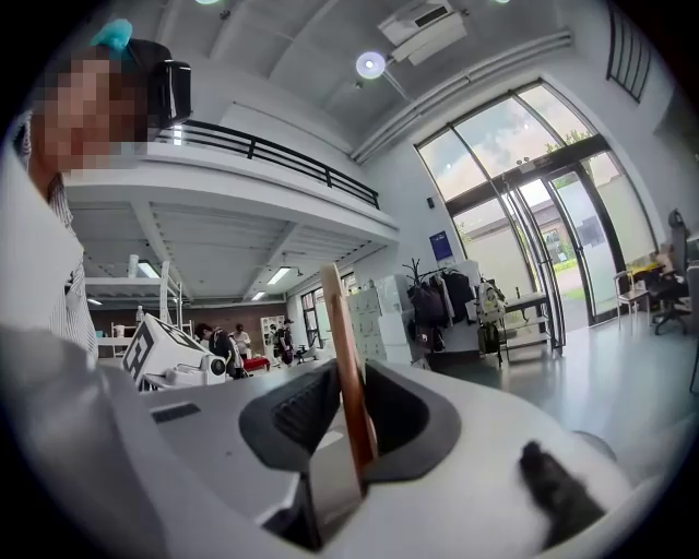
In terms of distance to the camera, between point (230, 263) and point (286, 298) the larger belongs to point (286, 298).
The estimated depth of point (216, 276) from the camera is 3.38m.
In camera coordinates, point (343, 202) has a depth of 2.17m.
